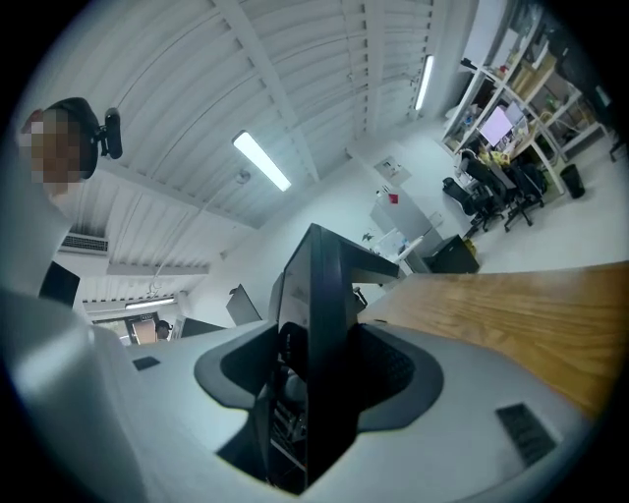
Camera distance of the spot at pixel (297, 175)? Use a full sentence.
From the lens, the spot at pixel (297, 175) is about 2.55 m away.

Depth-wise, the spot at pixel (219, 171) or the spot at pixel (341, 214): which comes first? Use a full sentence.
Measured from the camera, the closer of the spot at pixel (219, 171) and the spot at pixel (341, 214) is the spot at pixel (219, 171).

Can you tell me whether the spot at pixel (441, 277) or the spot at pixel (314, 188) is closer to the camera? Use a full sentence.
Of the spot at pixel (441, 277) and the spot at pixel (314, 188), the shallower in depth is the spot at pixel (441, 277).

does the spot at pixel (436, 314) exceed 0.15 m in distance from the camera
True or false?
True.

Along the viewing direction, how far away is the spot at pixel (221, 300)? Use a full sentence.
The camera depth at the spot at pixel (221, 300) is 2.96 m.

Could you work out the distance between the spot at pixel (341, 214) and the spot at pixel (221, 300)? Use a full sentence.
Measured point to point, the spot at pixel (341, 214) and the spot at pixel (221, 300) are 3.20 m apart.

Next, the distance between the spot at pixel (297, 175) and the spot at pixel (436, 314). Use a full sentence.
Measured in 3D, the distance from the spot at pixel (297, 175) to the spot at pixel (436, 314) is 2.79 m.

